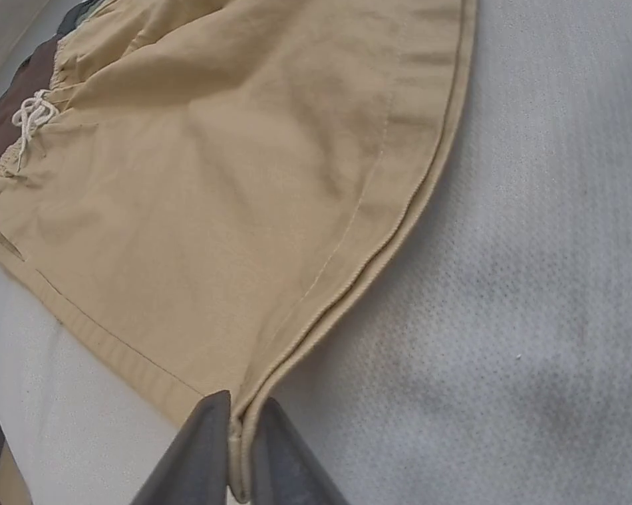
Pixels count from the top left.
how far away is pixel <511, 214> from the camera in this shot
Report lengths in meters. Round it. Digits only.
0.09
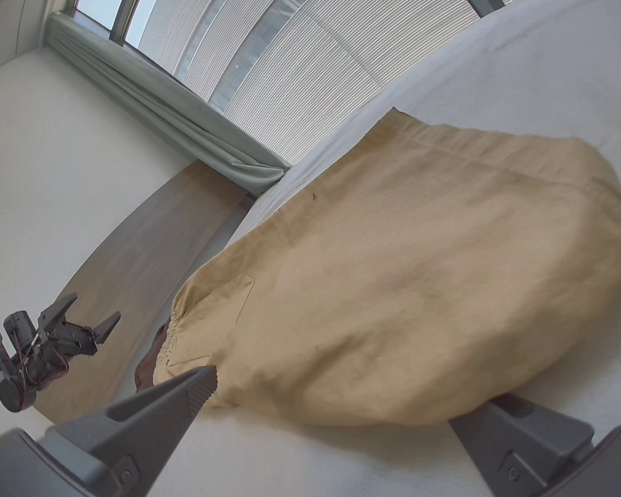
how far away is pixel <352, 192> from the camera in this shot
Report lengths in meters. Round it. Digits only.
0.22
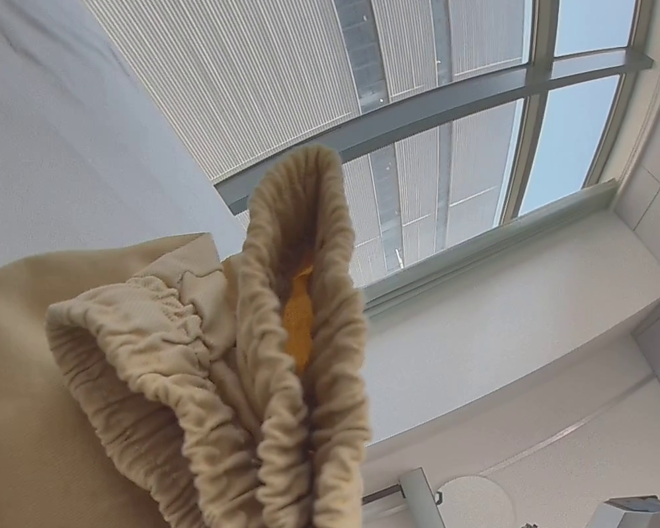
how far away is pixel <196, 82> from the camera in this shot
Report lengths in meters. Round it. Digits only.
1.07
